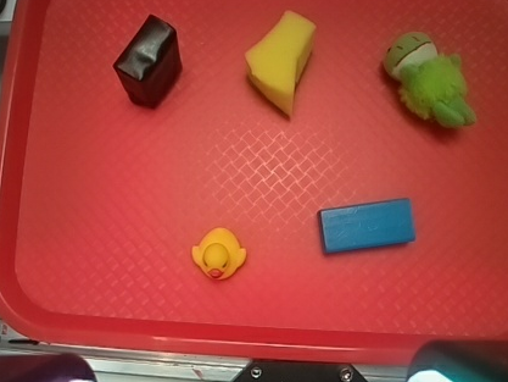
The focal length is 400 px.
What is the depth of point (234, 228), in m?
0.286
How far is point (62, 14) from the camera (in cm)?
30.8
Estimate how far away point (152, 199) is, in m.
0.291
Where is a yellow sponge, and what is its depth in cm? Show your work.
Position in the image: (283, 61)
Edges: (264, 97), (292, 10)
Apparent size = √((292 - 264)² + (97 - 10)²) = 91 px
Actual size ≈ 6.2 cm
Depth = focal length · actual size / apparent size = 400 · 6.2 / 91 = 27.3 cm
